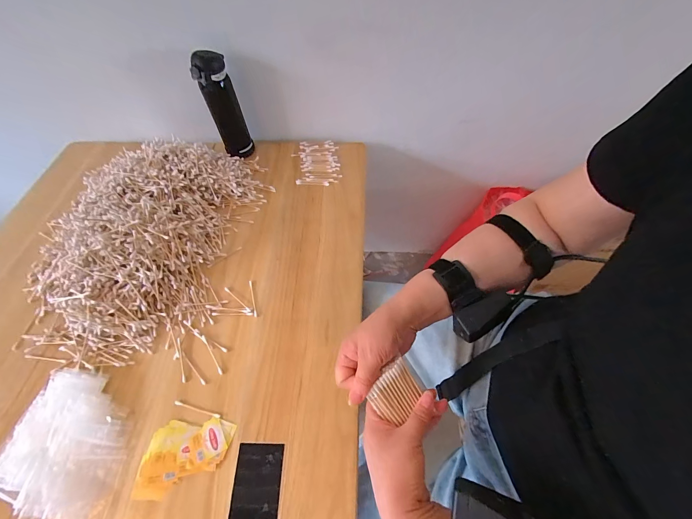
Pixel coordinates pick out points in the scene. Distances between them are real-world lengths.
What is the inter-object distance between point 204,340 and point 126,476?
187mm

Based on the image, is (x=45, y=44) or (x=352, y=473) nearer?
(x=352, y=473)

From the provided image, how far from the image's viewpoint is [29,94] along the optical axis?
26.06 inches

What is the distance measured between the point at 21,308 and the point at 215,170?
1.349ft

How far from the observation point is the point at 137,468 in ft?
1.277

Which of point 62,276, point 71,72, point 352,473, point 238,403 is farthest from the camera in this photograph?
point 71,72

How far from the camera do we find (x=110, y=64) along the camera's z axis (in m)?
0.610

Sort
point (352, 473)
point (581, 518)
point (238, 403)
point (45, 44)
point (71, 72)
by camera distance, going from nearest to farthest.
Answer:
1. point (581, 518)
2. point (352, 473)
3. point (238, 403)
4. point (45, 44)
5. point (71, 72)

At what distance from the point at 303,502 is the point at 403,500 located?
6.27 inches

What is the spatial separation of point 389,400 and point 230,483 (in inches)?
9.28

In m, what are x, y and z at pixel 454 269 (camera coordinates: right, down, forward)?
(0.130, 0.012, 0.352)

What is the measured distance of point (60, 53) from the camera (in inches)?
23.25

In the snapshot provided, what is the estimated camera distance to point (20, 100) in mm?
669

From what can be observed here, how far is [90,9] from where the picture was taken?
502 mm

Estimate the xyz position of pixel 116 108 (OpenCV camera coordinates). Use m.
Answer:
(-0.560, -0.368, 0.722)

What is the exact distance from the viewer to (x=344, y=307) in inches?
19.59

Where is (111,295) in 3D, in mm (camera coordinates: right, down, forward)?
(-385, 59, 487)

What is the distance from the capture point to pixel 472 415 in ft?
1.218

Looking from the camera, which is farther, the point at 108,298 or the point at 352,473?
the point at 108,298

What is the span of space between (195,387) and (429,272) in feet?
1.242

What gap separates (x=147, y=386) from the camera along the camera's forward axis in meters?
0.441

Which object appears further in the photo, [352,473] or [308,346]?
[308,346]

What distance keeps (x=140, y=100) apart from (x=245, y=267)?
1.720ft
